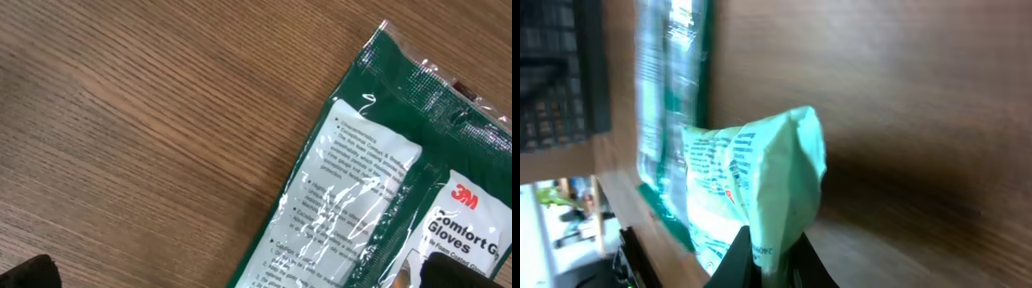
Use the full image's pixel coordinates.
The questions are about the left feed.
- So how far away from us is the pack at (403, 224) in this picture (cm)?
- Estimated at 18.3 cm.
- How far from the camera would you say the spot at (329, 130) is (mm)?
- The depth is 178 mm.
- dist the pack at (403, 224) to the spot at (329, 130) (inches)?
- Just about 2.5 in.
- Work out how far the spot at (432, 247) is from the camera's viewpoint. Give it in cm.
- It's 18.5 cm away.
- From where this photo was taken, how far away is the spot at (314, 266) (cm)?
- Roughly 17.3 cm from the viewpoint.
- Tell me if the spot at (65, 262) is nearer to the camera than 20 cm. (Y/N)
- Y.
